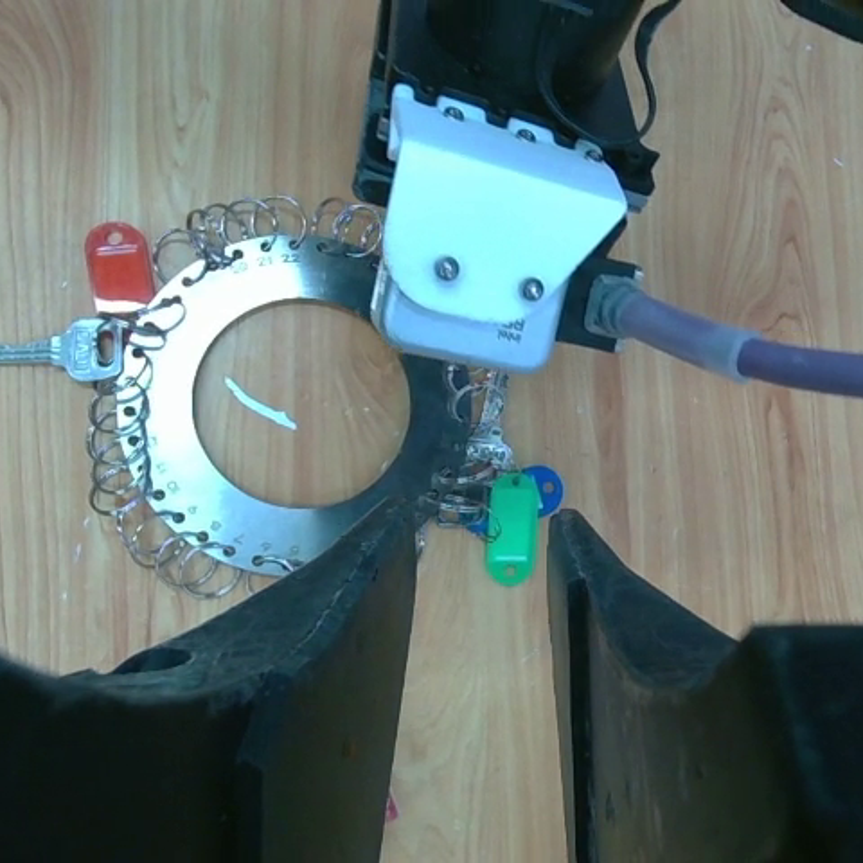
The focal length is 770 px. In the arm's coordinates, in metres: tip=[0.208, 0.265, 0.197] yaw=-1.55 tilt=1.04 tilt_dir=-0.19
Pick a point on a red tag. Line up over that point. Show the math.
Red tag: pixel (117, 256)
Spot straight below the gripper: (351, 522)
Gap right in the picture ~ -0.093 m
Gap up in the picture ~ 0.104 m
Picture right, in the arm's axes = (cos(yaw), sin(yaw)) = (cos(-1.55), sin(-1.55)) = (0.021, -1.000)
Picture up, in the arm's axes = (-sin(yaw), cos(yaw)) = (1.000, 0.021)
Move = gap right * picture right + gap up * picture up = -0.093 * (0.021, -1.000) + 0.104 * (1.000, 0.021) = (0.102, 0.095) m
New position = tip + move = (0.208, 0.265) + (0.102, 0.095) = (0.310, 0.360) m
Distance to move = sqrt(0.102**2 + 0.095**2) = 0.139 m
Lined up before moving (within 0.02 m)? 0.139 >= 0.02, so no
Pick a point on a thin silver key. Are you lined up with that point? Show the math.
Thin silver key: pixel (71, 351)
Spot straight below the gripper: (351, 522)
Gap right in the picture ~ -0.107 m
Gap up in the picture ~ 0.064 m
Picture right, in the arm's axes = (cos(yaw), sin(yaw)) = (cos(-1.55), sin(-1.55)) = (0.021, -1.000)
Picture up, in the arm's axes = (-sin(yaw), cos(yaw)) = (1.000, 0.021)
Move = gap right * picture right + gap up * picture up = -0.107 * (0.021, -1.000) + 0.064 * (1.000, 0.021) = (0.062, 0.108) m
New position = tip + move = (0.208, 0.265) + (0.062, 0.108) = (0.270, 0.373) m
Distance to move = sqrt(0.062**2 + 0.108**2) = 0.125 m
Lined up (within 0.02 m)? 0.125 >= 0.02, so no
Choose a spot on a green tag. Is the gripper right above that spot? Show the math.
Green tag: pixel (515, 493)
Spot straight below the gripper: (351, 522)
Gap right in the picture ~ 0.068 m
Gap up in the picture ~ 0.013 m
Picture right, in the arm's axes = (cos(yaw), sin(yaw)) = (cos(-1.55), sin(-1.55)) = (0.021, -1.000)
Picture up, in the arm's axes = (-sin(yaw), cos(yaw)) = (1.000, 0.021)
Move = gap right * picture right + gap up * picture up = 0.068 * (0.021, -1.000) + 0.013 * (1.000, 0.021) = (0.014, -0.068) m
New position = tip + move = (0.208, 0.265) + (0.014, -0.068) = (0.222, 0.197) m
Distance to move = sqrt(0.014**2 + (-0.068)**2) = 0.069 m
Lined up (within 0.02 m)? 0.069 >= 0.02, so no
